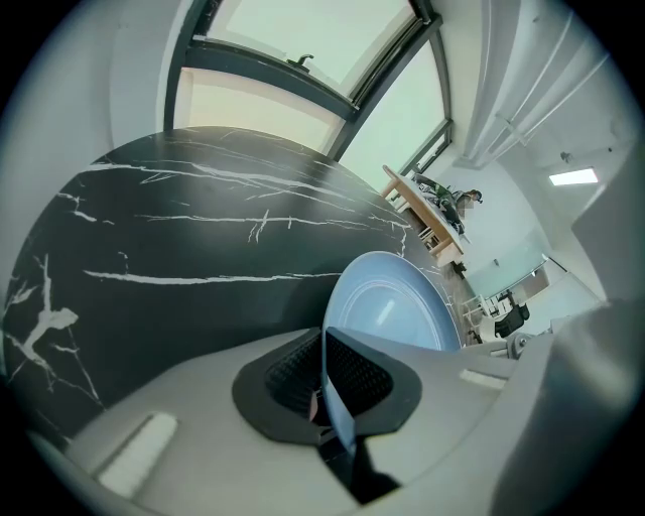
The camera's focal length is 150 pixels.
Prompt: I'd like the distance from the camera to pixel x=348, y=385.
A. 76 millimetres
B. 155 millimetres
Response: A

Prompt: Which is closest to the camera between pixel x=441, y=180 and pixel x=411, y=271?
A. pixel x=411, y=271
B. pixel x=441, y=180
Response: A

Prompt: Calculate the distance from pixel x=348, y=385 to pixel x=457, y=185.
A. 1364 millimetres
B. 2286 millimetres
C. 3830 millimetres
Response: C

Prompt: Distance of pixel x=242, y=288 from the lens?
A. 394 millimetres
B. 214 millimetres
C. 63 millimetres
D. 117 millimetres
Response: D

Prompt: From the camera's point of view, is pixel x=457, y=204 more than 2000 millimetres away?
A. No
B. Yes
Response: A

Prompt: What distance is pixel x=457, y=185 from the camera at?
A. 2326 millimetres
B. 4678 millimetres
Response: A

Prompt: What depth would a depth sensor at the camera report for pixel x=442, y=203?
A. 1098 millimetres
B. 2252 millimetres
Response: A

Prompt: how far is pixel x=411, y=271 from pixel x=441, y=180 in real life
A. 1772 millimetres
B. 3571 millimetres
Response: B

